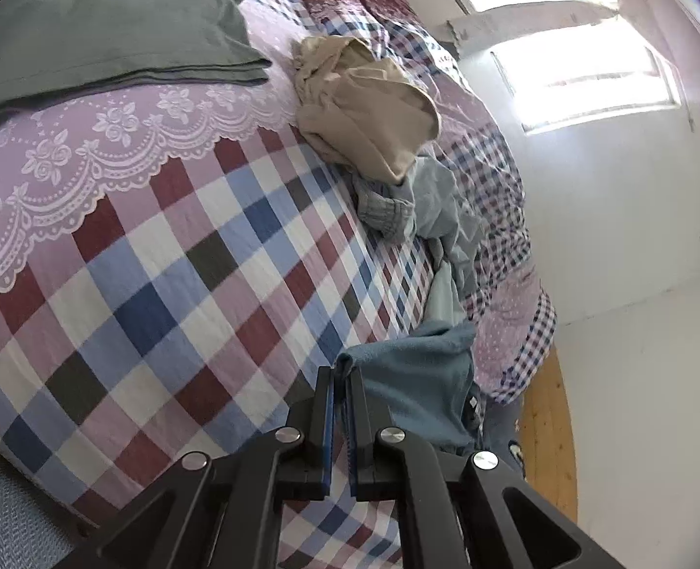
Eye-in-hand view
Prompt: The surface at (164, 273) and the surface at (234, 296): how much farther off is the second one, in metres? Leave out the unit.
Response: 0.031

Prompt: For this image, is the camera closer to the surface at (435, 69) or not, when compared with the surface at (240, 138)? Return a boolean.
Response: false

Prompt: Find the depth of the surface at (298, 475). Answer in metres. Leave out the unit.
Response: 0.063

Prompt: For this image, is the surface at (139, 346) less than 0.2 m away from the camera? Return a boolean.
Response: true

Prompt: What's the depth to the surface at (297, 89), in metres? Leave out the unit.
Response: 0.293

